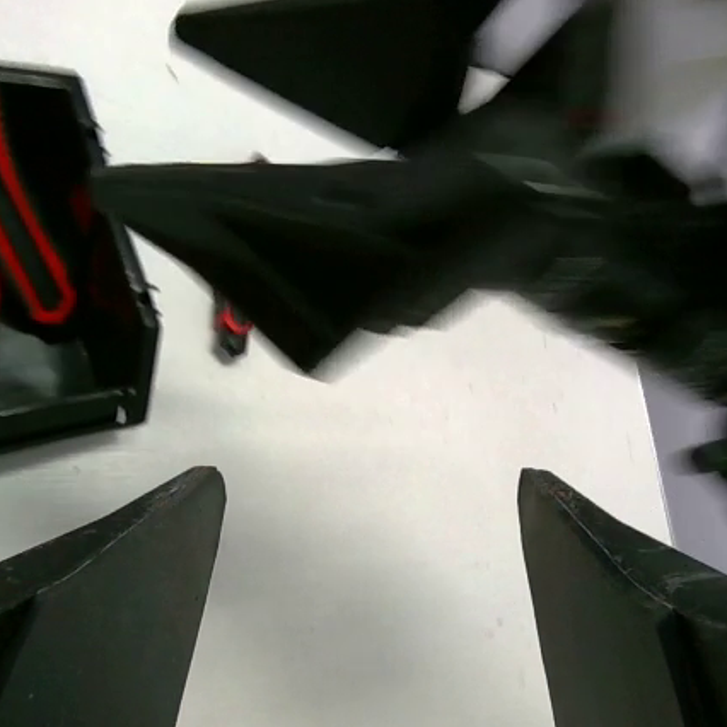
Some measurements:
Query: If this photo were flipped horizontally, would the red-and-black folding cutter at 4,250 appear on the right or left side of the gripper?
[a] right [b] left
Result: [a] right
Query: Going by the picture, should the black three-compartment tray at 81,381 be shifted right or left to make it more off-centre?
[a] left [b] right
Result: [a] left
